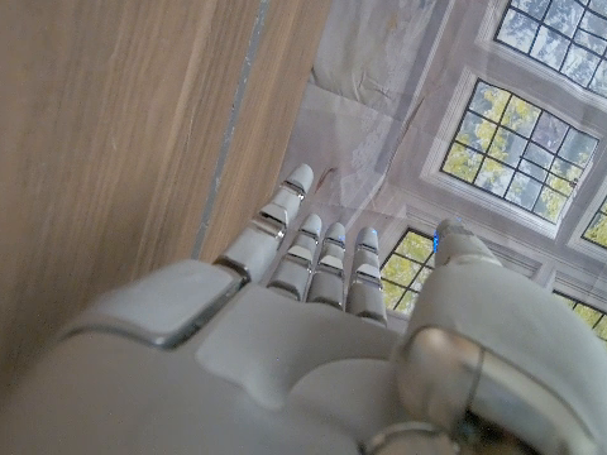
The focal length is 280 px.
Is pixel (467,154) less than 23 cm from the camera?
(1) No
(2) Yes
1
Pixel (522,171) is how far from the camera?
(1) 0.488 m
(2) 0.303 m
1
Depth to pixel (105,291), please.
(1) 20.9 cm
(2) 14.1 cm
1
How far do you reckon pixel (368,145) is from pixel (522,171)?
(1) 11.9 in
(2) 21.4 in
1
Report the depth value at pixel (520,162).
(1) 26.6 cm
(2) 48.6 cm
2
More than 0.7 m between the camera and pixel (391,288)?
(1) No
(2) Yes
1
